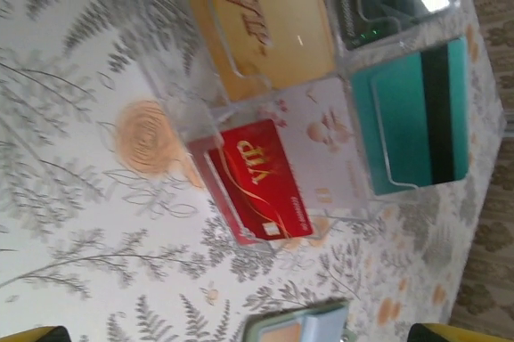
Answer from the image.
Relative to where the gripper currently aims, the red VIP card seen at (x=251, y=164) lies 0.009 m right and 0.010 m up.
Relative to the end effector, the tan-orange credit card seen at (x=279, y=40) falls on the right.
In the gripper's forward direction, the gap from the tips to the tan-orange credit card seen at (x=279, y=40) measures 0.114 m.
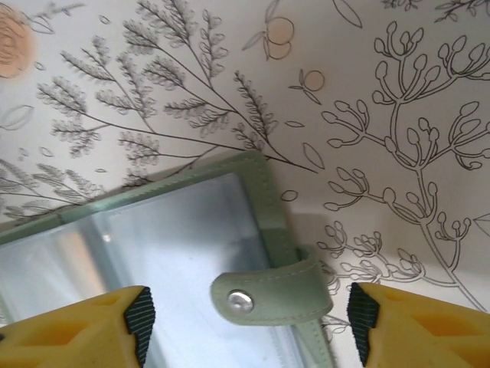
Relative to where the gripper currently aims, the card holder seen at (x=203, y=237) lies 0.019 m left and 0.000 m up.
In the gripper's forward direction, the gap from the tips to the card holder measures 0.032 m.
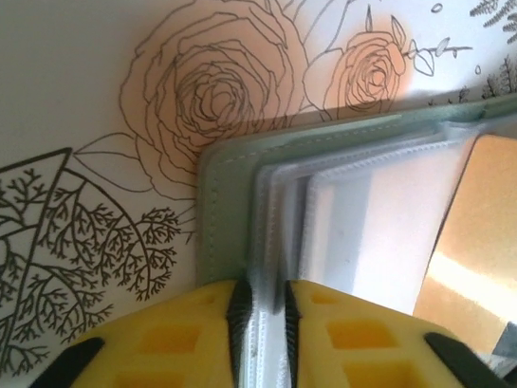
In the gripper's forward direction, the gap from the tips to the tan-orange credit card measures 0.028 m.
